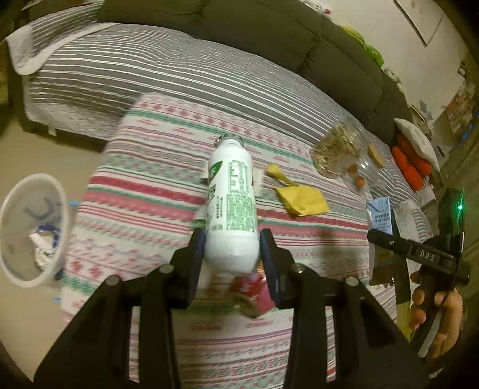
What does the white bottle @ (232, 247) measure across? ~33 mm
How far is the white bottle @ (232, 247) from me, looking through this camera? ~102 mm
